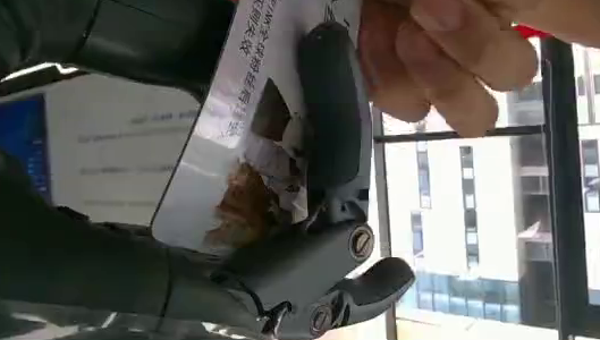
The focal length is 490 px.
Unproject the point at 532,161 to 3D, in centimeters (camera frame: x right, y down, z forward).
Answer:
(145.9, -5.3, 298.9)

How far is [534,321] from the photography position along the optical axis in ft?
9.867

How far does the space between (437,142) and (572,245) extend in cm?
104.3

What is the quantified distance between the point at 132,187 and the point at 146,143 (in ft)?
1.026

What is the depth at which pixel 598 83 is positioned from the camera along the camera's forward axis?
2684 mm

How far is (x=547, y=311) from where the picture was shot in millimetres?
2967

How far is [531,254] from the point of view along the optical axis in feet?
9.860

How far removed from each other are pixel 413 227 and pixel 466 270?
449 millimetres

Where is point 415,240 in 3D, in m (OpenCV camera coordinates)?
(0.806, 0.489, 3.392)

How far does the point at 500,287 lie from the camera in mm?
3114

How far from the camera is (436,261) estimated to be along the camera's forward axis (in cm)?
332.5

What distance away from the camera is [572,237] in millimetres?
2755

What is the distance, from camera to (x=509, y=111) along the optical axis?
3.049 metres

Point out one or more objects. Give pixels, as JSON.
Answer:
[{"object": "card", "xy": [262, 83]}]
